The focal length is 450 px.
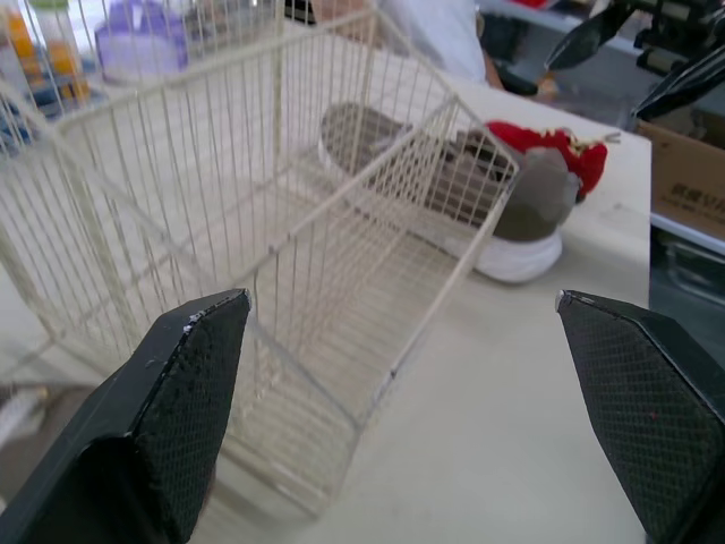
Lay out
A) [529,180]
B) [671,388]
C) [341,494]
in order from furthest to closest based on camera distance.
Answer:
1. [529,180]
2. [341,494]
3. [671,388]

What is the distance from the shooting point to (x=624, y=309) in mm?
78

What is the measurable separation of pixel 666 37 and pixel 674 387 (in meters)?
0.324

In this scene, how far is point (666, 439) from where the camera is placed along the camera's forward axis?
0.066m

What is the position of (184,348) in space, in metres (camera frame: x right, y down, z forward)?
(-0.028, 0.012, 0.068)

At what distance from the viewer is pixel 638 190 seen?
568mm

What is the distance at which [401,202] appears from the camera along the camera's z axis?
394mm

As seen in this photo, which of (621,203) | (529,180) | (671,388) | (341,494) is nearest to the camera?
(671,388)

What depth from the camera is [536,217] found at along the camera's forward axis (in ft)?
1.201

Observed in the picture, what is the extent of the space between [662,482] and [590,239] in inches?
17.76

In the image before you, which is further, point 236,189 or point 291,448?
point 236,189

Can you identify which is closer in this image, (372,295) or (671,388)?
(671,388)

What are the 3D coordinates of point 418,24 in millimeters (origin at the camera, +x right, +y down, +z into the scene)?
(112, -513, 917)

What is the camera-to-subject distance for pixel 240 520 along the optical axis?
23.1 centimetres

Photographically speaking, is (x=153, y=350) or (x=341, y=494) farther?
(x=341, y=494)

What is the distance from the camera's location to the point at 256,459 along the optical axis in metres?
0.254

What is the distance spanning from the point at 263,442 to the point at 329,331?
0.318ft

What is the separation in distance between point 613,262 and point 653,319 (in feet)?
1.384

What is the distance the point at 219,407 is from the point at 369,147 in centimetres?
35.6

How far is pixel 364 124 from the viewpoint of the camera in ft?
1.296

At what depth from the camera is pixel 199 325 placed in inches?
2.90

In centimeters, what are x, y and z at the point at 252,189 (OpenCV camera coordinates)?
(-11.0, -8.1, 43.7)

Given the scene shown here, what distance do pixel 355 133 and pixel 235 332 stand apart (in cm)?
33.6
